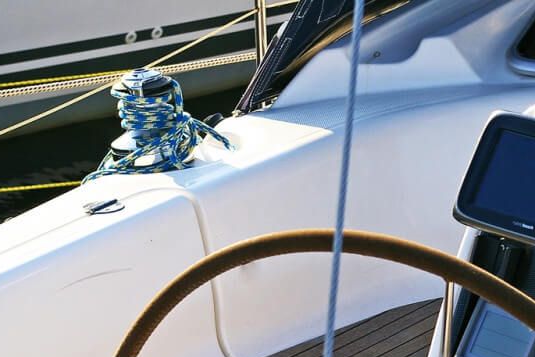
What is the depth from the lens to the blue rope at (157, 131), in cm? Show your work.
Edge pixels: (84, 180), (232, 147)
Physical size parallel to the image plane: about 30.6 cm
Apparent size = sqrt((232 - 84)^2 + (180 - 147)^2) = 152 px
Focal length: about 1220 px
Depth = focal length * physical size / apparent size = 1220 * 30.6 / 152 = 245.6 cm
